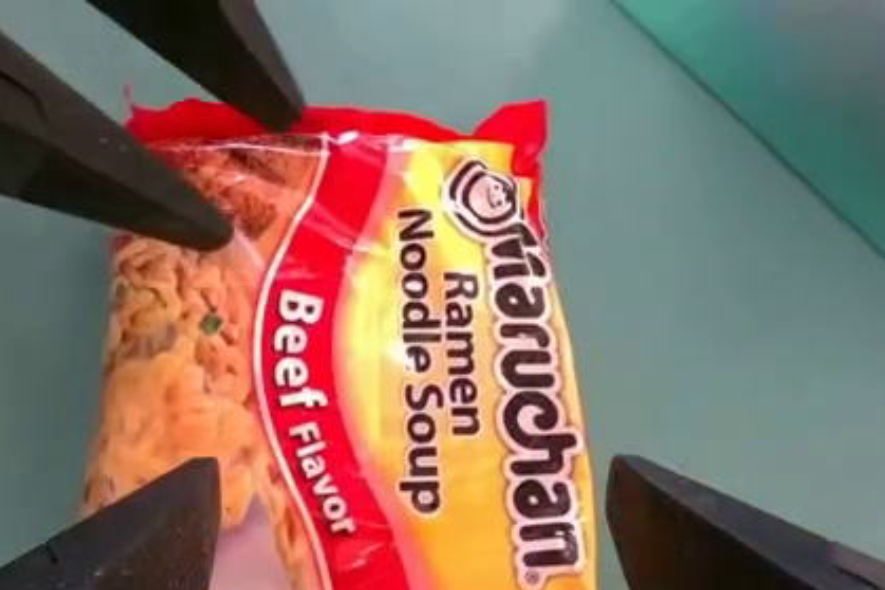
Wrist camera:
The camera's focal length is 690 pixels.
[INFO] tool-frame planar end effector move to the orange-red Maruchan noodle packet: Left: 0.016 m and up: 0.012 m.
[INFO] fingertips to the orange-red Maruchan noodle packet along approach axis: 0.039 m.
